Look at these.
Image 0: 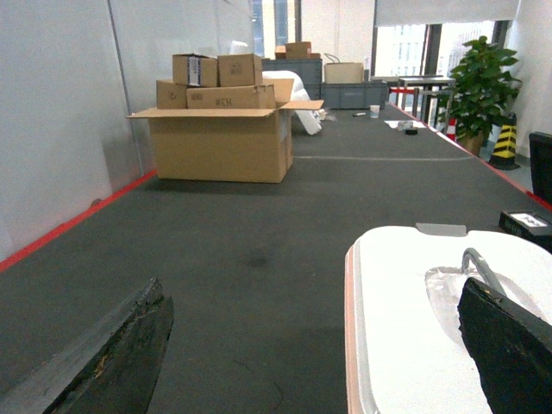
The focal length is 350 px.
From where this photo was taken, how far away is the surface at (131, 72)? 48.8 inches
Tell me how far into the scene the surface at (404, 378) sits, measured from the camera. 10.3 inches
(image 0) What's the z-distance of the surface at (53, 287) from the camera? 26.5 inches
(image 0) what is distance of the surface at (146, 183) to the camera 49.0 inches
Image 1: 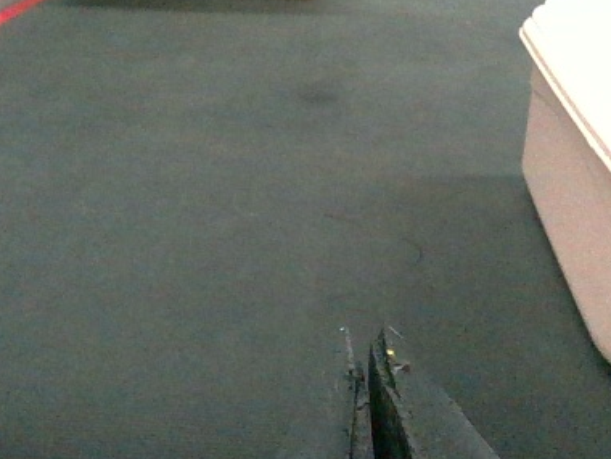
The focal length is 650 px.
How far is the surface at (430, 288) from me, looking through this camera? 18.5 inches
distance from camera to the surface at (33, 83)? 32.3 inches
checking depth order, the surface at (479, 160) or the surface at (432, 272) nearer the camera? the surface at (432, 272)
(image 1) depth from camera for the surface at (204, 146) 26.4 inches
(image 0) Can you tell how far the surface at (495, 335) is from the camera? 3.4 inches
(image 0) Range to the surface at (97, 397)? 2.7 inches
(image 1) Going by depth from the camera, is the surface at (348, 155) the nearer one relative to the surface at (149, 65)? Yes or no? yes
